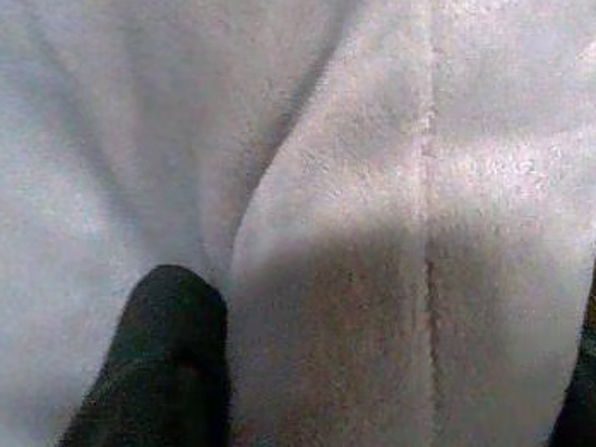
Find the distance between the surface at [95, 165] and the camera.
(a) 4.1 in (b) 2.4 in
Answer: (a)
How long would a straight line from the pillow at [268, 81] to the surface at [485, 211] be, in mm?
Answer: 27 mm.
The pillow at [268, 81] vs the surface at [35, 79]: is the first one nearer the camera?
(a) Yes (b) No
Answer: (a)
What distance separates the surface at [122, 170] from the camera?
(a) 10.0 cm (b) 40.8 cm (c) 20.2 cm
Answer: (a)
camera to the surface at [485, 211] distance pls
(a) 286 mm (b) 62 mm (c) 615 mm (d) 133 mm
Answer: (b)
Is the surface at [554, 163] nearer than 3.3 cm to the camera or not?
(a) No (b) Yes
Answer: (a)
